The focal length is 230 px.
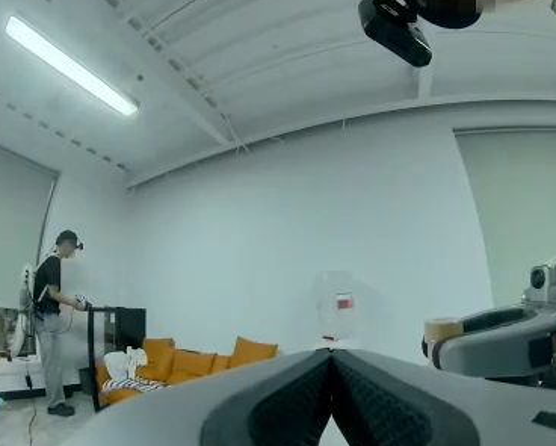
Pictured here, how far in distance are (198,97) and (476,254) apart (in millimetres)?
2852

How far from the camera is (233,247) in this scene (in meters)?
2.37

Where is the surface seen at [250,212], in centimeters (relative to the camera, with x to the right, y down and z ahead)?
(-28.9, -11.0, 239.9)

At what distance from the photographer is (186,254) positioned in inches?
104.24

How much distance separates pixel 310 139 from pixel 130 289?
3.07 metres

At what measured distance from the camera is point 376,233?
5.775 feet

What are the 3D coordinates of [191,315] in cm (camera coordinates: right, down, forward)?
(-97.5, 97.9, 238.1)

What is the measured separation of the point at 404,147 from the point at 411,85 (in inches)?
25.69

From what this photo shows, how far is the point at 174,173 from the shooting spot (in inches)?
126.83

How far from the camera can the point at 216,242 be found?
248.6cm

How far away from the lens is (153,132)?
8.749ft

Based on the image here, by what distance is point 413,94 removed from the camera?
1.77 metres

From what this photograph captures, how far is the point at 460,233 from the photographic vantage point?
1448 millimetres

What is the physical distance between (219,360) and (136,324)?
139.6cm

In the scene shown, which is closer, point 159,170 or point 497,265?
point 497,265

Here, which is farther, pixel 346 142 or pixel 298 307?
pixel 346 142

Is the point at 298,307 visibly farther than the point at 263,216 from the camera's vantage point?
No

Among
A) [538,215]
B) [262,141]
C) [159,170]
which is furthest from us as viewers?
[159,170]

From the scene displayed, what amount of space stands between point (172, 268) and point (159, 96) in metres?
1.88

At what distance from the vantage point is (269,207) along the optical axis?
2.31 meters

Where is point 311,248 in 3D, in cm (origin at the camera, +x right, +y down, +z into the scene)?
(29.4, 22.5, 198.0)

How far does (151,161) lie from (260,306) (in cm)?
265.6

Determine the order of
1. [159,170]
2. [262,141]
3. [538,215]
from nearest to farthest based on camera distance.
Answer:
[538,215]
[262,141]
[159,170]
